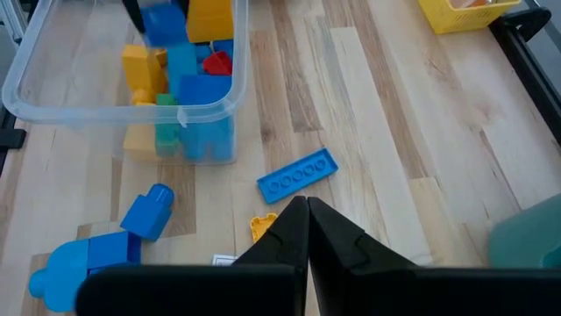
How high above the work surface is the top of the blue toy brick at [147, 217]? Around 32 mm
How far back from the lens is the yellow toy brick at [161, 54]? Around 380 mm
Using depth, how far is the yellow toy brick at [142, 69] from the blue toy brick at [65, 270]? Around 232 mm
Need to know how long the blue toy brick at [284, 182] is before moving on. Around 97 mm
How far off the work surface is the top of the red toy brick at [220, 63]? Around 69 mm
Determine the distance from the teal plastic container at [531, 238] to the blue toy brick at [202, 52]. Around 419 mm
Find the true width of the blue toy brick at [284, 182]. Around 31 mm
